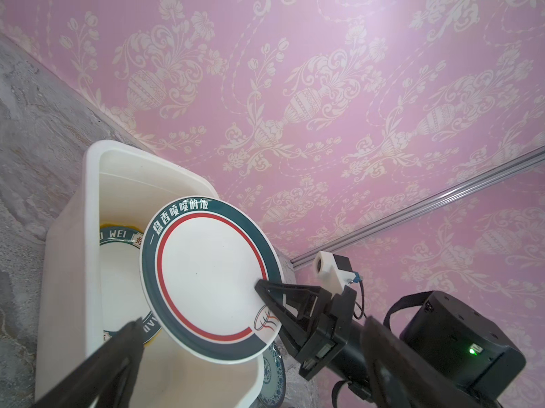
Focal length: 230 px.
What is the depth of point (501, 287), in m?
0.659
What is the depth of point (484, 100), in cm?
62.6
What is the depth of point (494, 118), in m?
0.666
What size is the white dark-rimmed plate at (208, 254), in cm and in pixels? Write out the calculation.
True span ≈ 17.2 cm
Edges: (212, 198), (212, 361)
Span in pixels = 361 - 198 = 163 px
